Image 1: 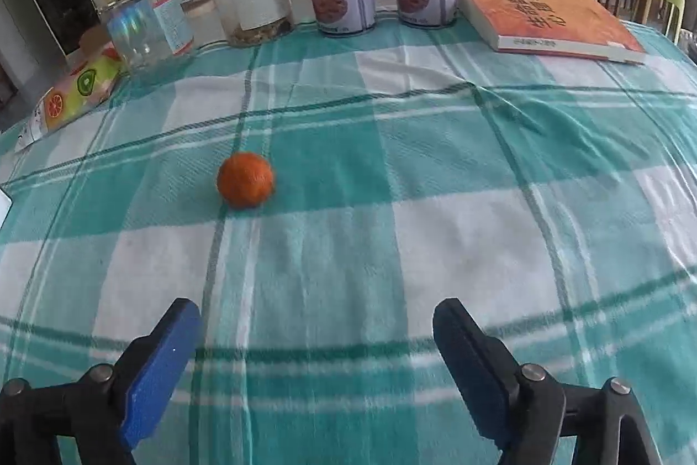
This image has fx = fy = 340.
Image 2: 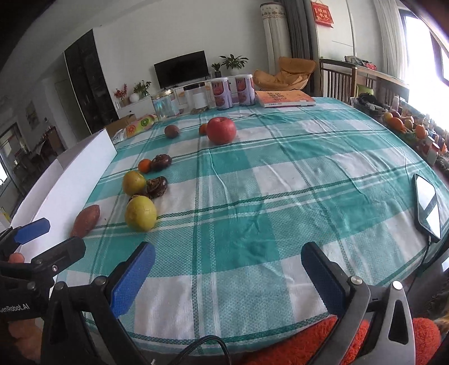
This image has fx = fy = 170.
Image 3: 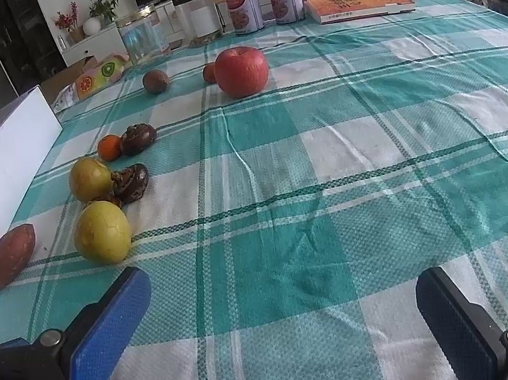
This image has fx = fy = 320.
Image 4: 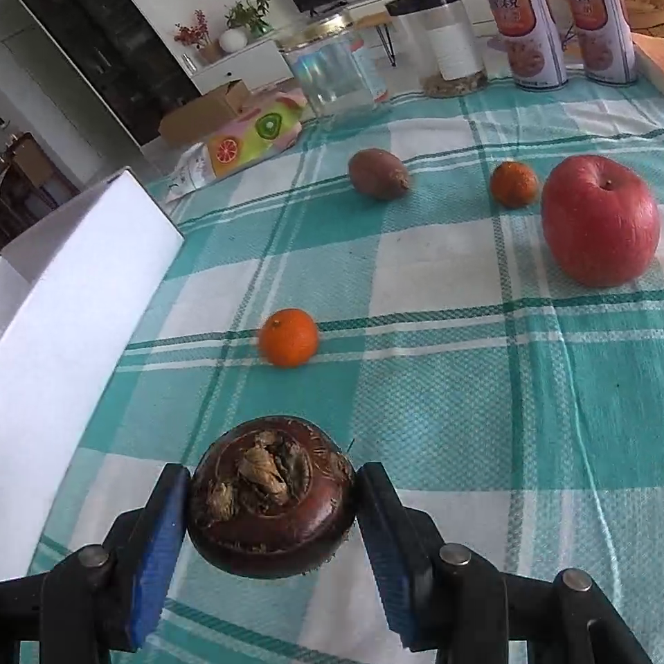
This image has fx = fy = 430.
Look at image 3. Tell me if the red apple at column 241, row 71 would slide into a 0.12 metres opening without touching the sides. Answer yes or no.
Yes
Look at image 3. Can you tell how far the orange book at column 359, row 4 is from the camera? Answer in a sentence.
As far as I can tell, the orange book at column 359, row 4 is 0.542 metres from the camera.
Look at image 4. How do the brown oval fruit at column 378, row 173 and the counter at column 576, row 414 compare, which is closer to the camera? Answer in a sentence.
Of the brown oval fruit at column 378, row 173 and the counter at column 576, row 414, the shallower in depth is the counter.
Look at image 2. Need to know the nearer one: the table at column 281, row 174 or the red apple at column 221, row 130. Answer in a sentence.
In the comparison between the table at column 281, row 174 and the red apple at column 221, row 130, the closer to the camera is the table.
